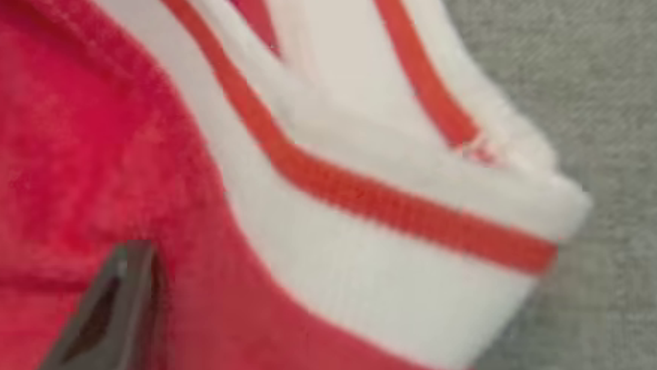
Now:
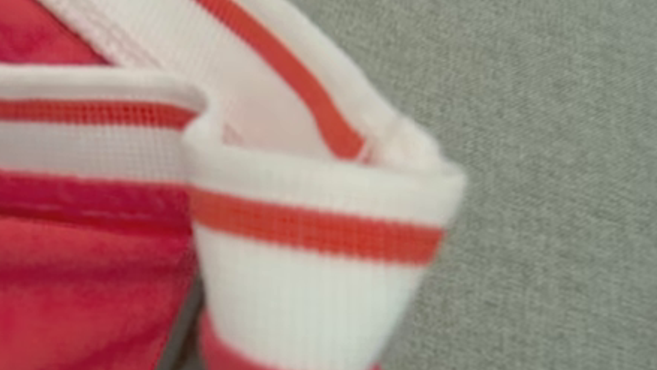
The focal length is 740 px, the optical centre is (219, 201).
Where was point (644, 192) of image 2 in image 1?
out of view
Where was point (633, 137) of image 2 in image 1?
out of view
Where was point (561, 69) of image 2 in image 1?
out of view
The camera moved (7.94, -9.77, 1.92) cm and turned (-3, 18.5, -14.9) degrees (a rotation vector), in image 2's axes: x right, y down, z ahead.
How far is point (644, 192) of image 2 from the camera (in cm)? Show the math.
Match in image 1: out of view, so can't triangulate
Estimated depth ≈ 16.7 cm
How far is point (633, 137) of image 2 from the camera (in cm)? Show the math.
Match in image 1: out of view, so can't triangulate
Estimated depth ≈ 17.4 cm
